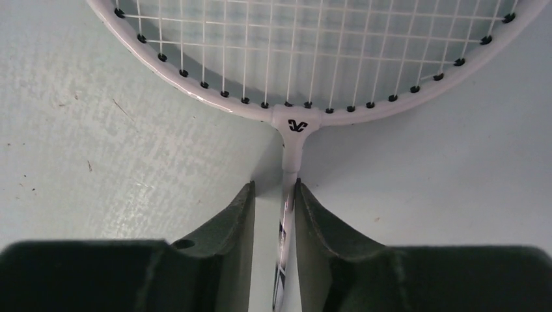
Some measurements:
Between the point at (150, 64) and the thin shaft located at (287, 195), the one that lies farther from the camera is the thin shaft located at (287, 195).
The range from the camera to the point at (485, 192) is one hundred fifty-one millimetres.
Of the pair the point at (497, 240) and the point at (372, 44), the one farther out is the point at (497, 240).
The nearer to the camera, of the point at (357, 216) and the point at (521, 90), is the point at (521, 90).
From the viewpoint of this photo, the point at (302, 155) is one hundred forty-one millimetres away.
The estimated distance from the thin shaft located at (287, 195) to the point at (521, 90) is one hundred eighteen millimetres.
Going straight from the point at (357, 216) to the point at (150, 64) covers one hundred twenty-nine millimetres.
